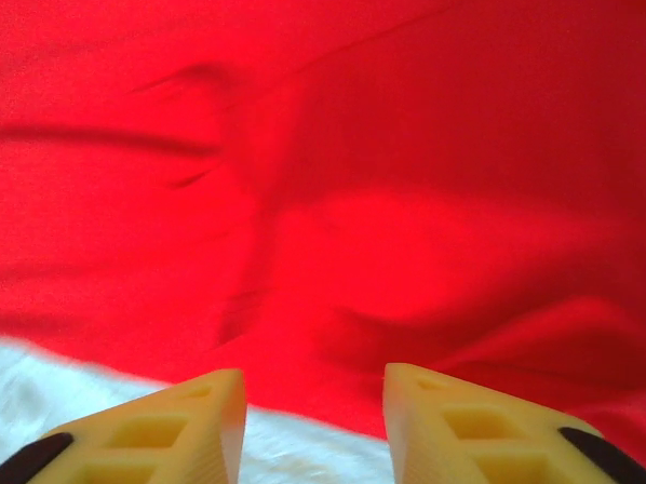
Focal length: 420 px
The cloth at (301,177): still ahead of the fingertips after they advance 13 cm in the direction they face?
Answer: No
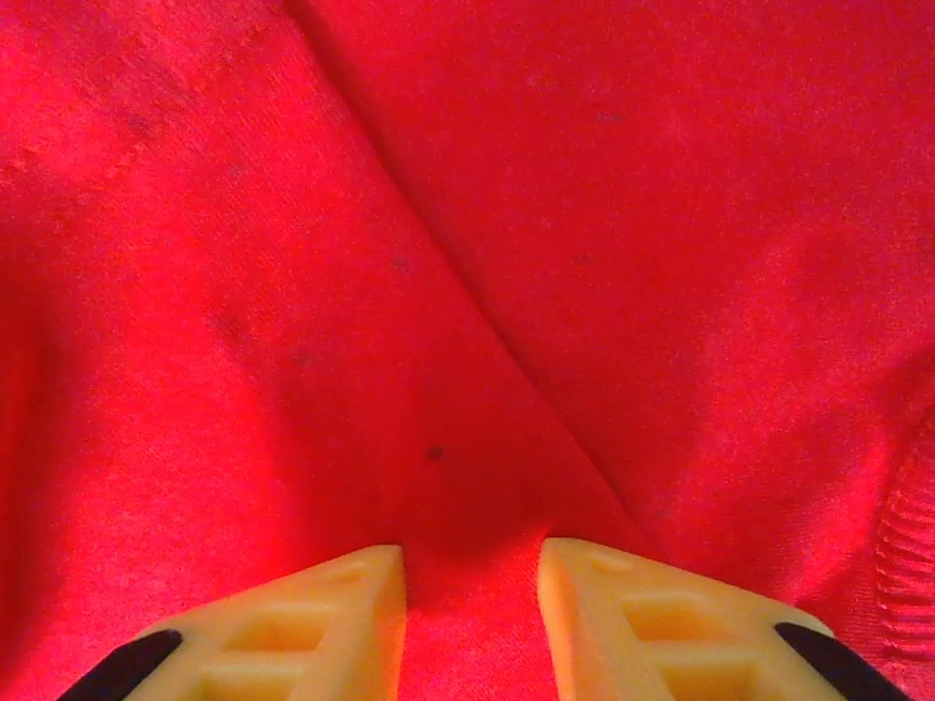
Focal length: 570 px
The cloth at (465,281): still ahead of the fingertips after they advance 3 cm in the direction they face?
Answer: No
